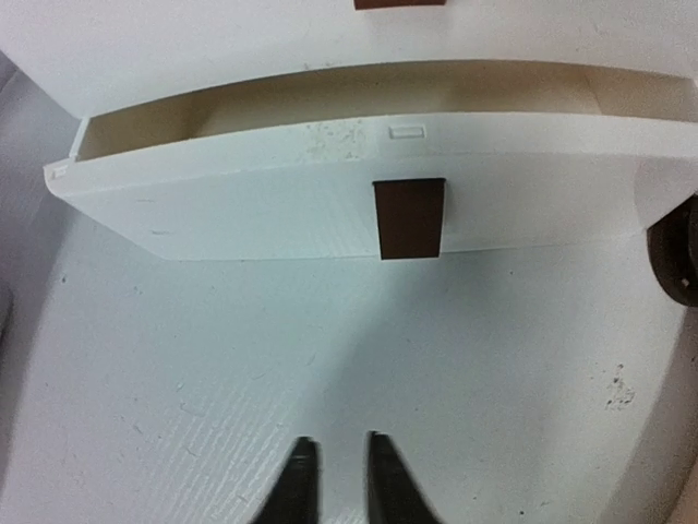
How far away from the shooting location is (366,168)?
96mm

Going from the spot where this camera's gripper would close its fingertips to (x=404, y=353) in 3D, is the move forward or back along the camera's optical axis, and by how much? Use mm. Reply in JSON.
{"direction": "forward", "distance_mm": 52}

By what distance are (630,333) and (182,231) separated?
7.74 inches

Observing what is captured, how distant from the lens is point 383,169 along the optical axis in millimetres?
96

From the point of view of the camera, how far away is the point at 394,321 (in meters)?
0.15

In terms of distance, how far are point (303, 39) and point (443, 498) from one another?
0.546 feet

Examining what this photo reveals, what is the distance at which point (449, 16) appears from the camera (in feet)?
0.25

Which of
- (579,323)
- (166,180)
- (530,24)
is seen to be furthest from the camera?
(579,323)

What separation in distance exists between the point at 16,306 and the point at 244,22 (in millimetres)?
239

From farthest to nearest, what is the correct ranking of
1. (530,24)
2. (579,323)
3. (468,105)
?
(468,105) → (579,323) → (530,24)

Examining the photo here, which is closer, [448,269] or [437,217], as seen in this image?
[437,217]

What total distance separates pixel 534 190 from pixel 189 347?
155 mm

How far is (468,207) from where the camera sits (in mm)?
117

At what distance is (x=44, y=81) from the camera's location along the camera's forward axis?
0.09 metres

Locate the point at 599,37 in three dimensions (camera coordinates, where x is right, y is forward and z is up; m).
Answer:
(0.070, 0.072, 0.061)

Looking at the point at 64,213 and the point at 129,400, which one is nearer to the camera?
the point at 129,400

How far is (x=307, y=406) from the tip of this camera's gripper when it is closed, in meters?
0.05

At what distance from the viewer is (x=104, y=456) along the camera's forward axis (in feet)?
0.49

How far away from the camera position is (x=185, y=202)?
11.4 cm

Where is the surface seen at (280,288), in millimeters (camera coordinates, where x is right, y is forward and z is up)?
(-27, 162, -11)

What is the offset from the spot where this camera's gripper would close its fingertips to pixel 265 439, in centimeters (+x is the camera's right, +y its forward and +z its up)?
(-3.2, 5.0, -2.3)

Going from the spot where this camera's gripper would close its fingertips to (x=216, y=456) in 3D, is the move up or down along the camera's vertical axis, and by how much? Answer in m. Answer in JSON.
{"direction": "down", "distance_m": 0.034}

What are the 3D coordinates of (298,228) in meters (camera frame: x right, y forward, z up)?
(-0.016, 0.135, 0.013)

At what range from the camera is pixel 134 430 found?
0.499 feet

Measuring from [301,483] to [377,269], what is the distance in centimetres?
10.2

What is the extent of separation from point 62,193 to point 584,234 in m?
0.21

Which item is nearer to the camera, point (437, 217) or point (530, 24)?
point (530, 24)
